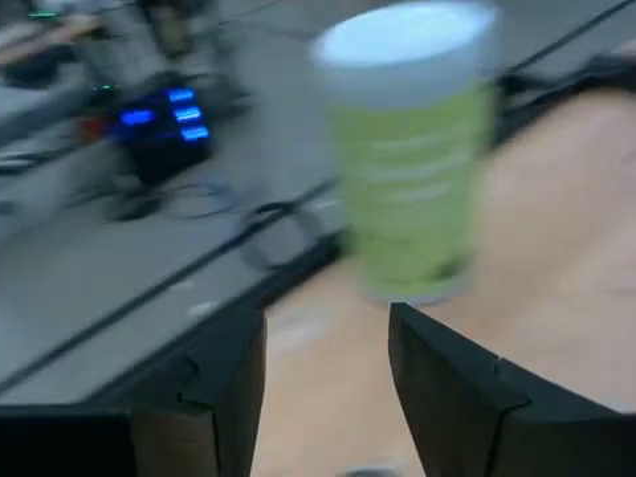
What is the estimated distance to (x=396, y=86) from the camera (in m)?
0.247

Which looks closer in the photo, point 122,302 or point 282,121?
point 122,302

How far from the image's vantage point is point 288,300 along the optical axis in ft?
1.353

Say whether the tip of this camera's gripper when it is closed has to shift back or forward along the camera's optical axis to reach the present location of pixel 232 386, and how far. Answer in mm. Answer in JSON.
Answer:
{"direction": "back", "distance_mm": 43}

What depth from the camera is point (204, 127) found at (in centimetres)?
255.4

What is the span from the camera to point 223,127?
9.023 feet

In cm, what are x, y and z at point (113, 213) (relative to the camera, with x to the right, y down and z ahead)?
(-108.4, -13.0, 218.9)

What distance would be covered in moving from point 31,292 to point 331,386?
196.1 centimetres

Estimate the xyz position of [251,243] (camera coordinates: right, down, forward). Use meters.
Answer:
(-0.297, 0.021, 1.871)

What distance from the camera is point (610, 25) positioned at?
8.039 ft

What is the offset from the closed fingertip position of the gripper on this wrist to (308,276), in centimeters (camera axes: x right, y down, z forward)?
(-1.3, 1.7, 31.7)

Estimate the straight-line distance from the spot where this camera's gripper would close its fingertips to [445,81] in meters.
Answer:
0.187

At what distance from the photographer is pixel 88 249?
1.988 meters

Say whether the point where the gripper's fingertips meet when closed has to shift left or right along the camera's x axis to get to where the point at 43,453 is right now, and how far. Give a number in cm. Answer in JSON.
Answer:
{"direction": "left", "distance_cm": 2.5}

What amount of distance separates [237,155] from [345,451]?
2283mm

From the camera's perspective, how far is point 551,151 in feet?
1.729

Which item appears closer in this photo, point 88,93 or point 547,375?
point 547,375

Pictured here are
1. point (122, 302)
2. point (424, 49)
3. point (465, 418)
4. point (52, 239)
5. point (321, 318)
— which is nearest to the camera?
point (465, 418)

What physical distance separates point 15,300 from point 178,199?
877 millimetres

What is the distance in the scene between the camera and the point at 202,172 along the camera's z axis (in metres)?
2.367

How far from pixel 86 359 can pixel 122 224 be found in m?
0.813

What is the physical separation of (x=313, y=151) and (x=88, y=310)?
136.3 centimetres

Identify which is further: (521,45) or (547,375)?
(521,45)

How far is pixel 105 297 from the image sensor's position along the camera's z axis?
5.610 feet

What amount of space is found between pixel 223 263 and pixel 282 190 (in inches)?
20.16

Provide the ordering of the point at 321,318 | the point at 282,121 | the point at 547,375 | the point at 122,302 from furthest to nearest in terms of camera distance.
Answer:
1. the point at 282,121
2. the point at 122,302
3. the point at 321,318
4. the point at 547,375

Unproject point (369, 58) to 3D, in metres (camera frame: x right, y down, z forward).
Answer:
(0.029, -0.104, 0.252)
